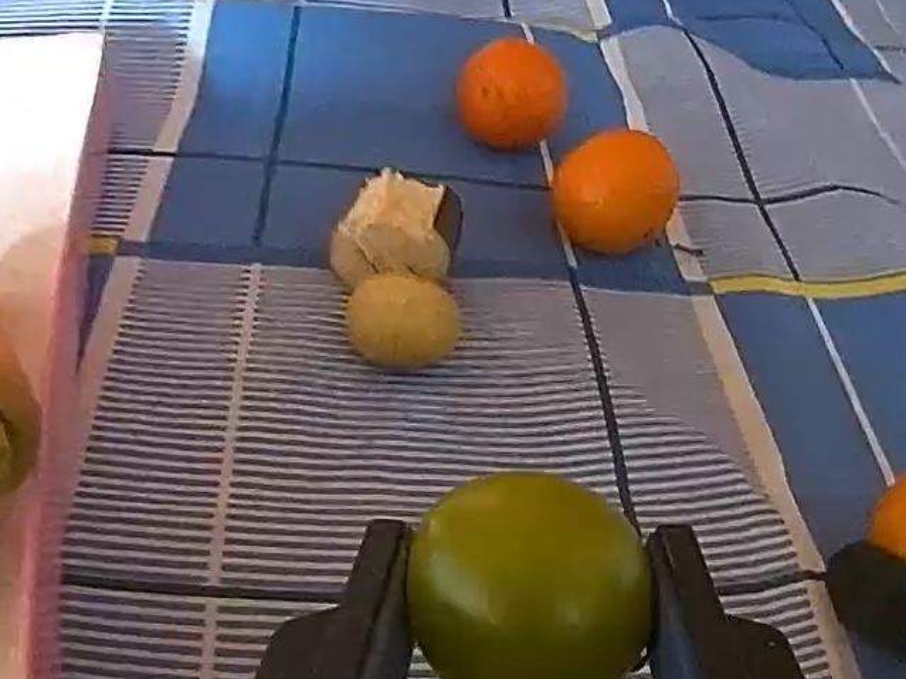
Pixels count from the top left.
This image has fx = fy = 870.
If a depth cutoff kept only the closer of the kiwi and the green fruit @ (530, 596), would the kiwi be kept?
no

Should the photographer's focus distance for the green fruit @ (530, 596) be set farther or nearer compared with that for the kiwi?
nearer

